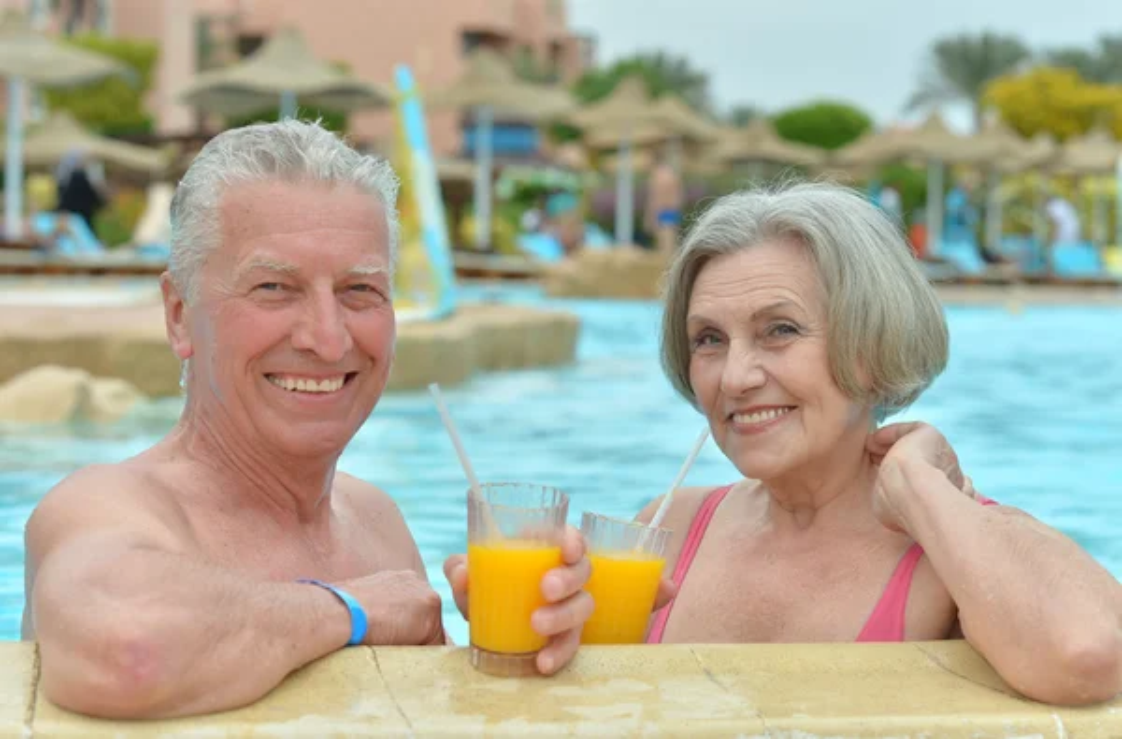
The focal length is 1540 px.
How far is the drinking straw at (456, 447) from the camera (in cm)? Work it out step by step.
Edges: (431, 383), (480, 496)
True size: about 16.2 cm
Size in the image = sqrt((480 - 431)^2 + (496 - 383)^2) = 123 px
Depth = focal length * true size / size in the image = 1540 * 16.2 / 123 = 202.8 cm
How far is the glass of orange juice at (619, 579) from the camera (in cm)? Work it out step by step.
Edges: (621, 518), (621, 645)
True size: about 18.0 cm
Size in the image = 645 - 518 = 127 px
Depth = focal length * true size / size in the image = 1540 * 18.0 / 127 = 218.3 cm
